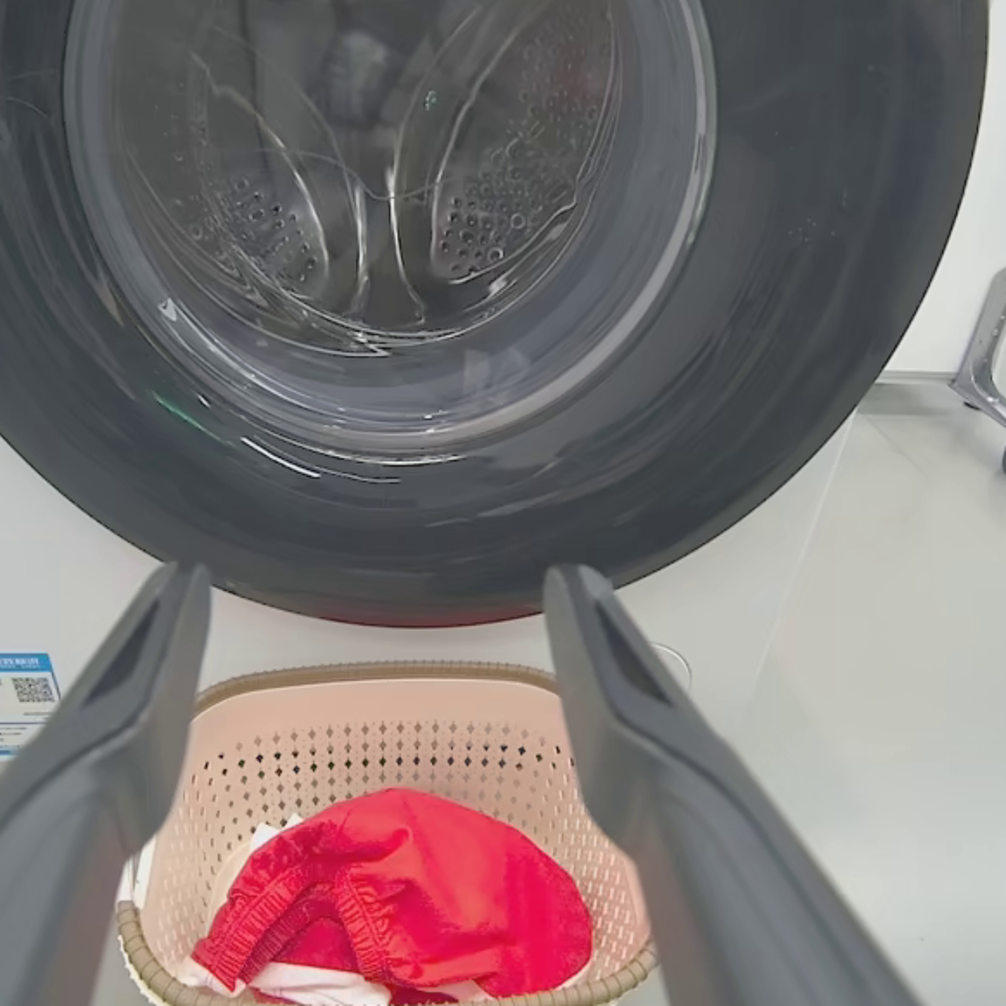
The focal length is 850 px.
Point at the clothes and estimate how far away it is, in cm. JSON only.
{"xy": [412, 908], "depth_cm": 43.4}
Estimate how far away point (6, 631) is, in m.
0.538
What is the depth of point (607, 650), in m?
0.086
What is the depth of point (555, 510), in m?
0.451
